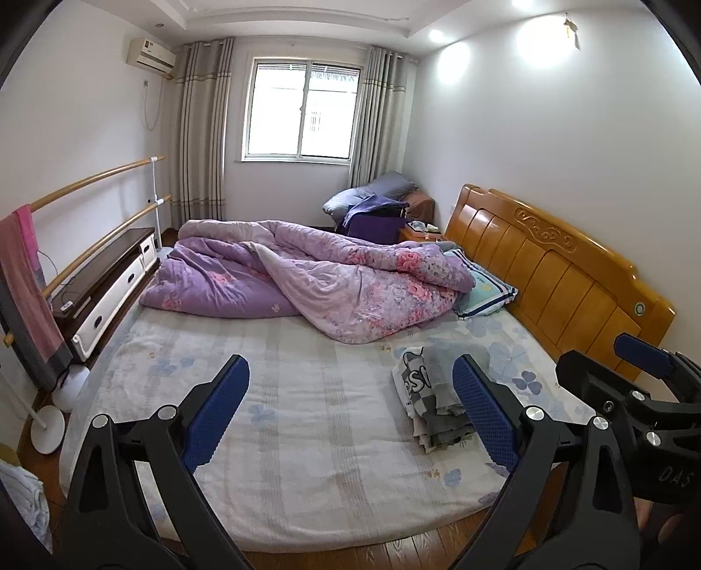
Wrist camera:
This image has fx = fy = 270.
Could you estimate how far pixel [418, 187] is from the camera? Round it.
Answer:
The depth is 298 centimeters.
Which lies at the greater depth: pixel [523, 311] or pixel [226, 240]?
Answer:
Pixel [226, 240] is farther.
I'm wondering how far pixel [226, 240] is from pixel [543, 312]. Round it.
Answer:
About 184 centimeters.
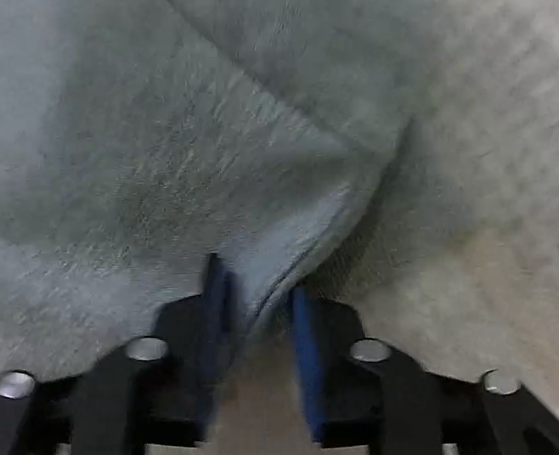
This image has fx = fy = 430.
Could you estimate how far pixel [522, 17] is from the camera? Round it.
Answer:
The depth is 12 centimeters.
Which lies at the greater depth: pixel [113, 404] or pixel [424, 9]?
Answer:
Pixel [424, 9] is farther.
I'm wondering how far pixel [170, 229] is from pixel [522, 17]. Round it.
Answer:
About 15 centimeters.
